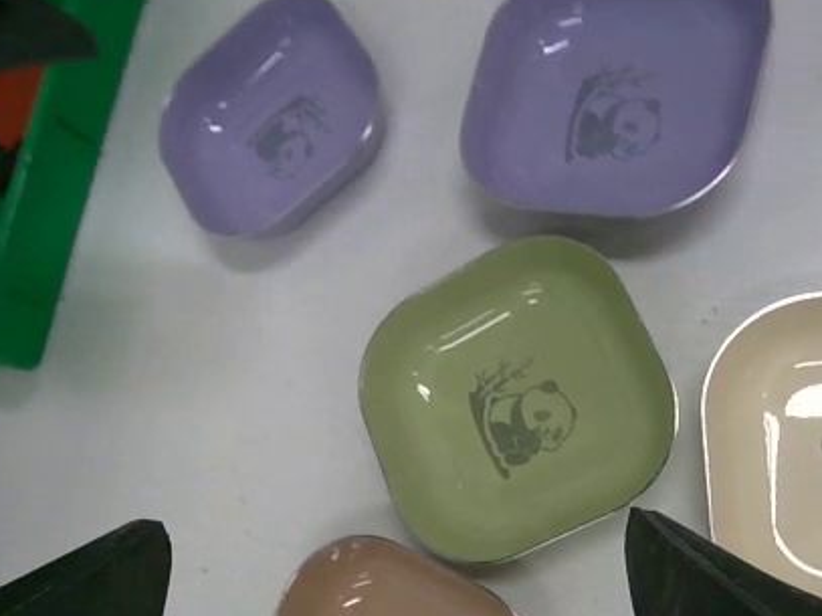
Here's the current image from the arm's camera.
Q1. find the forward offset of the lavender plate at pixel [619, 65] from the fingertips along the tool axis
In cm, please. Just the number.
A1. 33.6

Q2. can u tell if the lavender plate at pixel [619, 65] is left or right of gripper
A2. right

